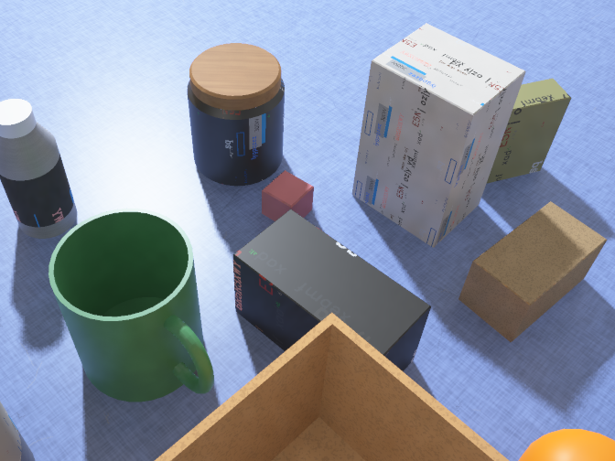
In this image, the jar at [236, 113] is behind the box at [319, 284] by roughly 0.09 metres.
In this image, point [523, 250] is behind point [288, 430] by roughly 0.08 metres.
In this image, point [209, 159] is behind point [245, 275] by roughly 0.11 metres.
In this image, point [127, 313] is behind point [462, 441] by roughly 0.17 metres.
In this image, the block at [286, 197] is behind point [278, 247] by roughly 0.09 metres.
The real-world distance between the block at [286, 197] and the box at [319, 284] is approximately 0.13 metres.
